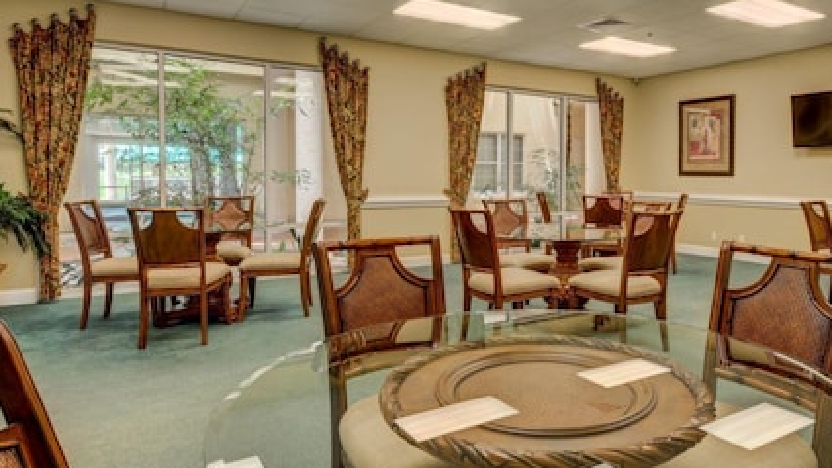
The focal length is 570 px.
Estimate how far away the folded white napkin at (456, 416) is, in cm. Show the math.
Edge pixels: (402, 431), (509, 405)
Real size ≈ 22.4 cm
Size in the image = √((509 - 402)² + (431 - 405)²) = 110 px
Depth = focal length · real size / size in the image = 570 · 22.4 / 110 = 116.1 cm
